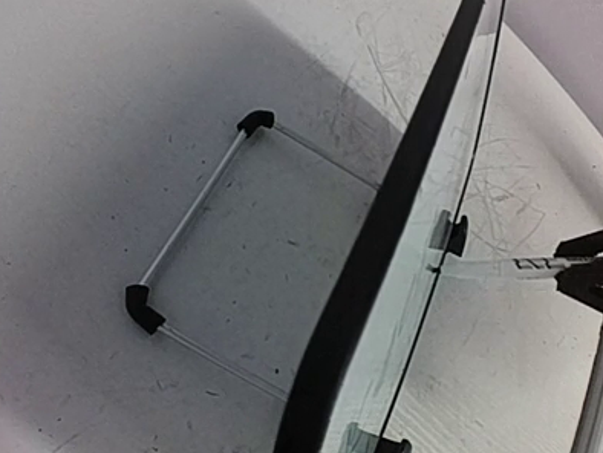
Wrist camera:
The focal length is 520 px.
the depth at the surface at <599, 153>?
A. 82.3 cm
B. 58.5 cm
B
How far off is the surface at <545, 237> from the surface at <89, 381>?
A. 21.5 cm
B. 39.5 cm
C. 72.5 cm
B
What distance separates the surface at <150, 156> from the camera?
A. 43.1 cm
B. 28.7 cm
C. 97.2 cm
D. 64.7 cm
B
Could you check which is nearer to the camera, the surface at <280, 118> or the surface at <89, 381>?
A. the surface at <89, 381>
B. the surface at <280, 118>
A
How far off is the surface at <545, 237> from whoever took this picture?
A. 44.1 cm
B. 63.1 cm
A
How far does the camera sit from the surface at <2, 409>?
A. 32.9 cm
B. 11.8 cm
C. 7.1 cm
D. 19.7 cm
D
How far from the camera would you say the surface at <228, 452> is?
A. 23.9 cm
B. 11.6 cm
A
